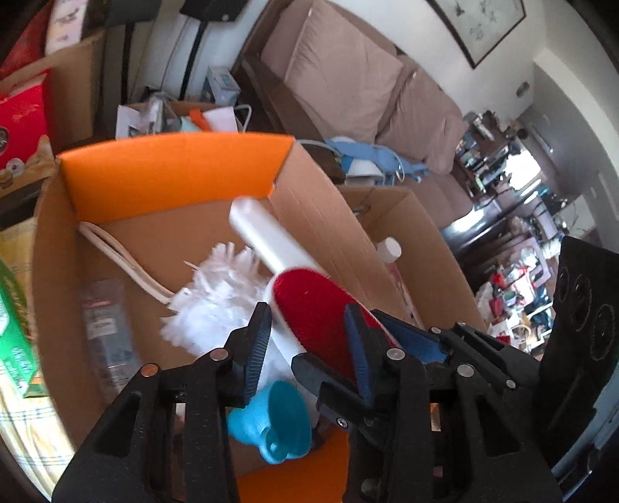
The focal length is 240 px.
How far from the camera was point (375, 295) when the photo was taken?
0.708ft

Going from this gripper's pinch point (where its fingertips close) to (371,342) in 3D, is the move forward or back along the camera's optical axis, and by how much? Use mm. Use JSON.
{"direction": "back", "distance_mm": 44}

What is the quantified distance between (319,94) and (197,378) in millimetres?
818

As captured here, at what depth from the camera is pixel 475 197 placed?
1.701 meters

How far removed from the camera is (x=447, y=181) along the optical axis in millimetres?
1532

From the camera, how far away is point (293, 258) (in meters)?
0.167

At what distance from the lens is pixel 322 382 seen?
0.093m

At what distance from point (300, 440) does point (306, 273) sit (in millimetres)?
115

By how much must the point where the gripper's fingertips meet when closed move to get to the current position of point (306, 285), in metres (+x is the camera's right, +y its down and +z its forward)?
(0.000, -0.014, 0.004)

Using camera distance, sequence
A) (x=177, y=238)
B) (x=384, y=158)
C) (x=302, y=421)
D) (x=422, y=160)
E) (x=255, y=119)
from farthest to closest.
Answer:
(x=422, y=160) → (x=384, y=158) → (x=255, y=119) → (x=177, y=238) → (x=302, y=421)

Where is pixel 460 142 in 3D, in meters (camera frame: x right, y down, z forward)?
(1.548, -1.078, 1.870)

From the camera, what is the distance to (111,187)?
0.155 meters

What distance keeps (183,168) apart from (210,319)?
0.140 meters

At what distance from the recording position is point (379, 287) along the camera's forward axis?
21.2 cm

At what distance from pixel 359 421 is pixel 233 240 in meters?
0.217

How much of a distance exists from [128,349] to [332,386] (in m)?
0.151

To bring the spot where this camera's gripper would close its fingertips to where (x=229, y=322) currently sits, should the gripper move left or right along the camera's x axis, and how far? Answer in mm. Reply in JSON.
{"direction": "left", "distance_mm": 52}

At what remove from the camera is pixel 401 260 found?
45.3 centimetres

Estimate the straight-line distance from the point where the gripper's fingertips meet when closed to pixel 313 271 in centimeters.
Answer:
2.6

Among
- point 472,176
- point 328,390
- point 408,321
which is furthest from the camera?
point 472,176

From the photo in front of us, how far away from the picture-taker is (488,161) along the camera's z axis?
197.6cm

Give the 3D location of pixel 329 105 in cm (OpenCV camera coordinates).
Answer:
(7.5, -49.2, 70.9)

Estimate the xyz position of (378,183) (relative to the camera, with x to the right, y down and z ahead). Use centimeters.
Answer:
(24.4, -22.6, 76.9)

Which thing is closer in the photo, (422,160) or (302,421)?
(302,421)

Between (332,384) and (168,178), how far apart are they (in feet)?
0.704

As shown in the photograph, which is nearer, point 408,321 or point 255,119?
point 408,321
